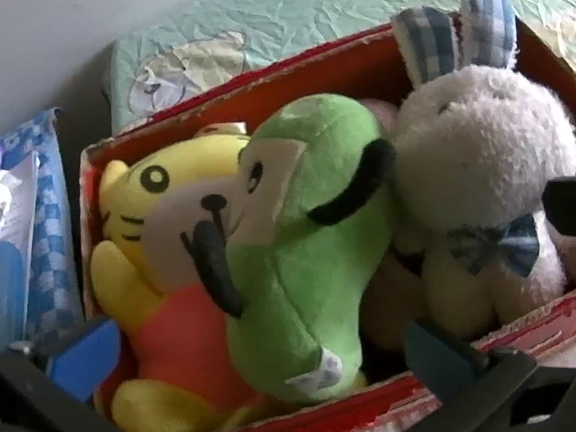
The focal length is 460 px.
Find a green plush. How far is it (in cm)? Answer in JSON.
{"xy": [308, 204], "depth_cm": 16.5}
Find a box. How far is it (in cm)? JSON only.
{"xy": [363, 67], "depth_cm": 27.0}
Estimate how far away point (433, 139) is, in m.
0.16
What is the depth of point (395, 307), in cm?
21.5
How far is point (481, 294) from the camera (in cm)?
18.2
